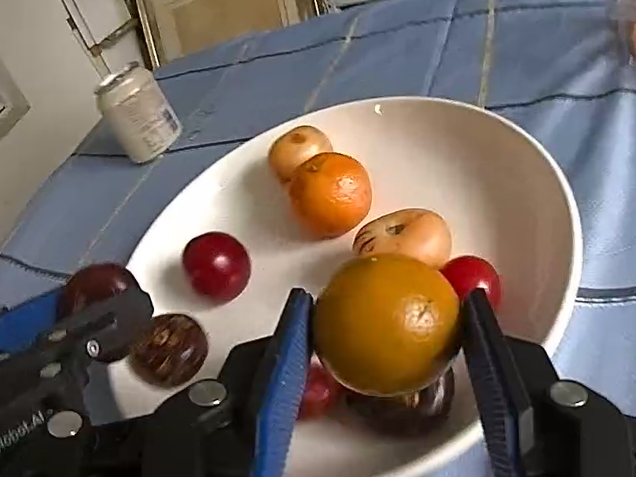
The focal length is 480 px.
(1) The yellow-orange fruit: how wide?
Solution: 3.5 cm.
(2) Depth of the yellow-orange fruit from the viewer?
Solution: 10.5 cm.
